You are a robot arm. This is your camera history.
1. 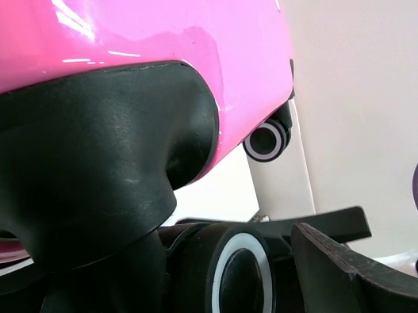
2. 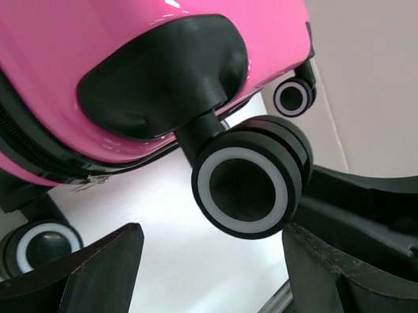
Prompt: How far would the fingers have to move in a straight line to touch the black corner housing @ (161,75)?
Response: 0.075 meters

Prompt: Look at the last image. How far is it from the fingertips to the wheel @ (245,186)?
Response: 0.026 meters

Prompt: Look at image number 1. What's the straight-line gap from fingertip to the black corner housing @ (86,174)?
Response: 0.092 meters

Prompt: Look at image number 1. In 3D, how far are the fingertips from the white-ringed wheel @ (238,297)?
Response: 0.046 meters

